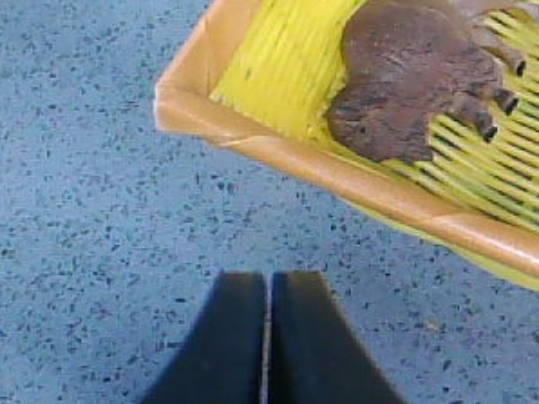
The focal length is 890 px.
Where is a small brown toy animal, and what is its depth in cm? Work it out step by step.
Pixel: (420, 53)
Opposite edges: (343, 37), (515, 105)
Size in pixels = sqrt((515 - 343)^2 + (105 - 37)^2) = 185 px
Actual size: about 6.1 cm
Distance from the camera = focal length * actual size / size in pixels = 890 * 6.1 / 185 = 29.3 cm
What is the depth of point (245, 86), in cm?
25.7
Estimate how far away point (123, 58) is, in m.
0.34
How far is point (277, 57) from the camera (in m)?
0.27
